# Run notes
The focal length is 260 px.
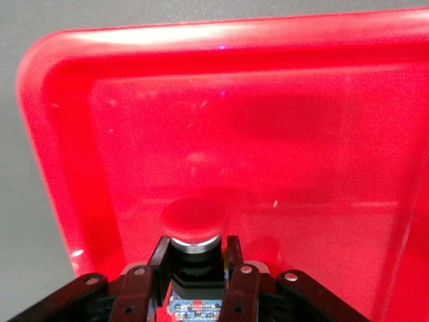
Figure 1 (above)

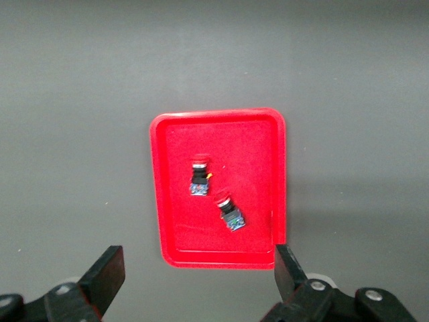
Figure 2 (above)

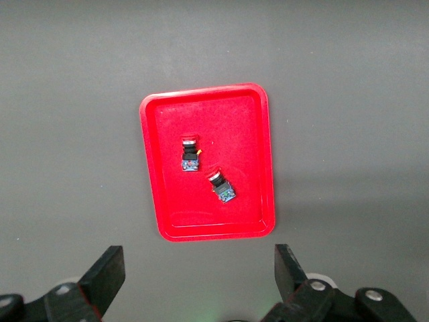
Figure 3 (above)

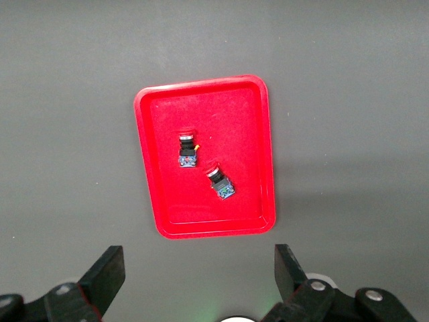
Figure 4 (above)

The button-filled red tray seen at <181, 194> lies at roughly 59 cm from the camera.
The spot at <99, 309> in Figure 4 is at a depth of 12 cm.
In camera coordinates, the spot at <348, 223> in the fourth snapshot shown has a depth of 58 cm.
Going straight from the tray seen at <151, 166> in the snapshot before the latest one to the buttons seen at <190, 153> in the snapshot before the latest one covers 9 cm.
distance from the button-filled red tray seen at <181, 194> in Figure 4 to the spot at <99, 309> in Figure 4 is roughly 47 cm
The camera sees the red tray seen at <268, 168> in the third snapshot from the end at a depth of 53 cm.
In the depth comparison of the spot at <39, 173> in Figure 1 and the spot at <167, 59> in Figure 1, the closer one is the spot at <167, 59> in Figure 1.
